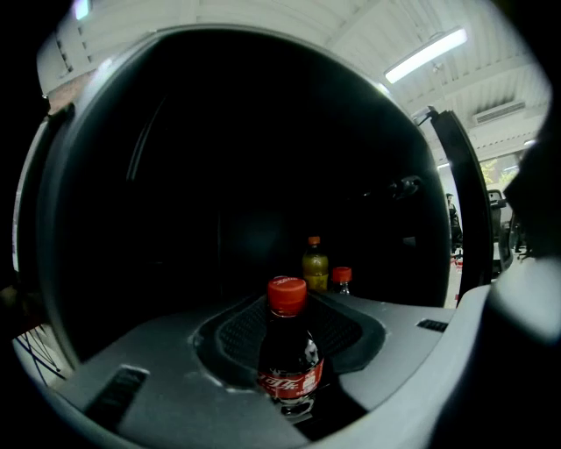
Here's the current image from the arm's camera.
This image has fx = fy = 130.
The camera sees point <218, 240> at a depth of 288 mm.
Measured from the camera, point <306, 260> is 285 mm away.
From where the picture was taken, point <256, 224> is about 318 mm away.
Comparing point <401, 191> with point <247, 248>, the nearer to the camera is point <401, 191>.
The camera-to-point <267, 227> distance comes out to 324 mm.
